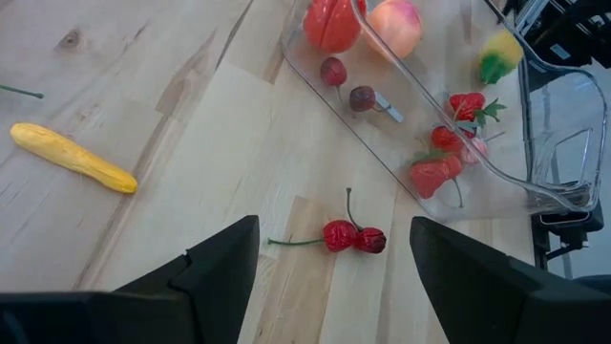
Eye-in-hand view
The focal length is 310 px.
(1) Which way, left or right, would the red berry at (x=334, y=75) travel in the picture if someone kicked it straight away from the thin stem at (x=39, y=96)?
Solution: right
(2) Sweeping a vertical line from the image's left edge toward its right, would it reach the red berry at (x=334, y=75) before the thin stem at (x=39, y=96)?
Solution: no
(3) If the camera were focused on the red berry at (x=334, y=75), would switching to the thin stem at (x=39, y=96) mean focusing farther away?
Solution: no
